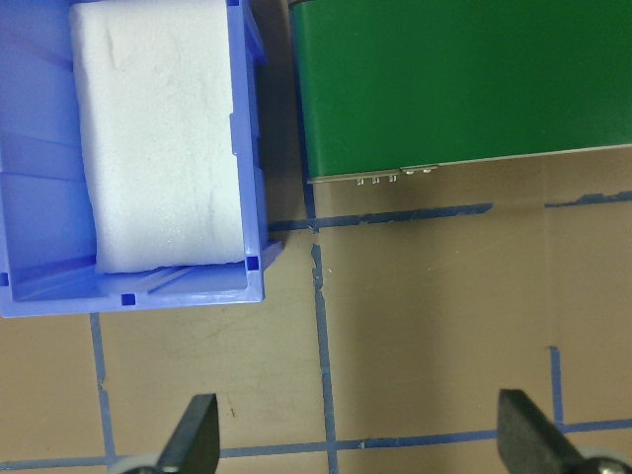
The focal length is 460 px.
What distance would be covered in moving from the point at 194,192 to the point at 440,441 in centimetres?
36.4

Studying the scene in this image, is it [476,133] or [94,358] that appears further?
[94,358]

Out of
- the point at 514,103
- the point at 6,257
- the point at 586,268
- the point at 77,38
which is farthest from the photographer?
the point at 586,268

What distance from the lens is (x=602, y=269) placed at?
1.541 ft

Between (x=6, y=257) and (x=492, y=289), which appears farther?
(x=492, y=289)

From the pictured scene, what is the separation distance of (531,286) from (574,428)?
159 millimetres

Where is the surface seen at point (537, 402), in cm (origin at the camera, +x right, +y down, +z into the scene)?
(23.0, 17.2, 48.1)

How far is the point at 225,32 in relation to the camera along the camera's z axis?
0.430 meters

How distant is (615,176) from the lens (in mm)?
463

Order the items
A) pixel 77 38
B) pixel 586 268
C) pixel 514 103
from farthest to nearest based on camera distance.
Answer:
pixel 586 268
pixel 77 38
pixel 514 103

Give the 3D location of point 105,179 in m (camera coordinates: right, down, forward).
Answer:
(-0.204, -0.057, 0.437)

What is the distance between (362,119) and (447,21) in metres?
0.108

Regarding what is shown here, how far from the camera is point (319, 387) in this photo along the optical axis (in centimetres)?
48.5

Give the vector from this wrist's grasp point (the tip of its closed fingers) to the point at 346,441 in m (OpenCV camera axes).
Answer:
(0.017, 0.159, 0.328)

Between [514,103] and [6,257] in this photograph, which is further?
[514,103]

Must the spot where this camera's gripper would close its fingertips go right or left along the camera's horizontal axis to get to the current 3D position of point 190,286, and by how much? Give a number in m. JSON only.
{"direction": "left", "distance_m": 0.114}

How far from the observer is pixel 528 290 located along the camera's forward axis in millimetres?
473

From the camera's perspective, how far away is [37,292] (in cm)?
36.9

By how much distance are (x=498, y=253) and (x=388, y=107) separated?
7.67 inches

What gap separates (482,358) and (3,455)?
0.531 metres

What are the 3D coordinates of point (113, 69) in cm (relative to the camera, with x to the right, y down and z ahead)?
(-19.5, -16.0, 43.3)

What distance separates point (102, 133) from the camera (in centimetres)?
43.6

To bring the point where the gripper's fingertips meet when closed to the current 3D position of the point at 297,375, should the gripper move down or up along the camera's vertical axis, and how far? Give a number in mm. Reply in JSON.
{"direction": "down", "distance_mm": 88}

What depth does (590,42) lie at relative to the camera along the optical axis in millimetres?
387

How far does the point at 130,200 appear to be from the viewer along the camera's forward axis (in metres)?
0.439

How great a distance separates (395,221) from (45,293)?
322 mm

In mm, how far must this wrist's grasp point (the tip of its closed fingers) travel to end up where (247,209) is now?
204
